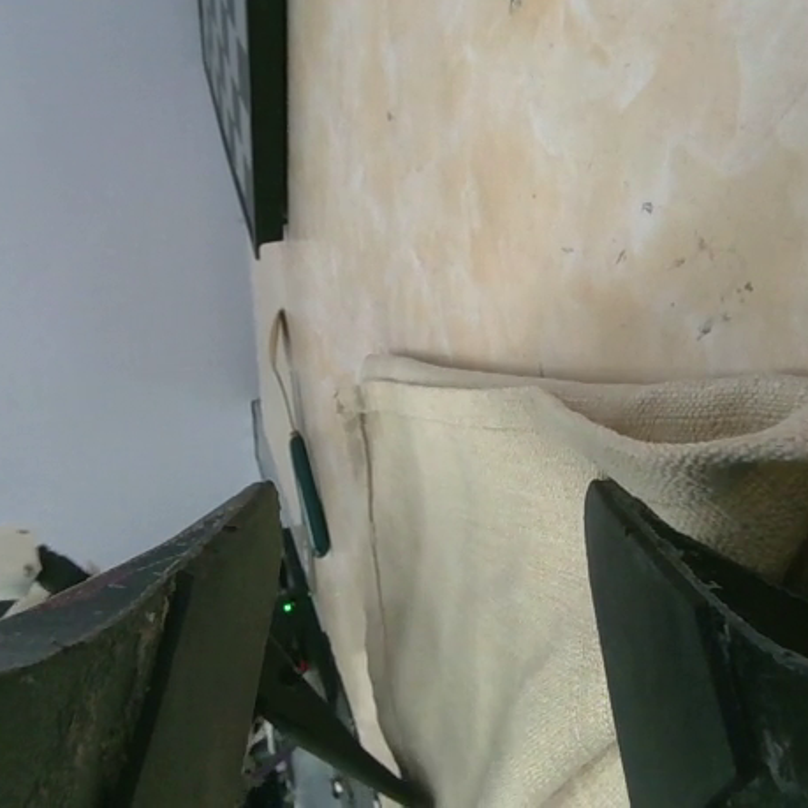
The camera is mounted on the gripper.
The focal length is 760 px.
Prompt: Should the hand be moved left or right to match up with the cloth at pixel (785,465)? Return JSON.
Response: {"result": "right"}

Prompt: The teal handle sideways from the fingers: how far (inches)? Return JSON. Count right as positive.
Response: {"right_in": -3.4}

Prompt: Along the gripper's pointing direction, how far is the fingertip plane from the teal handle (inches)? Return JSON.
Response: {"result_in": 7.1}

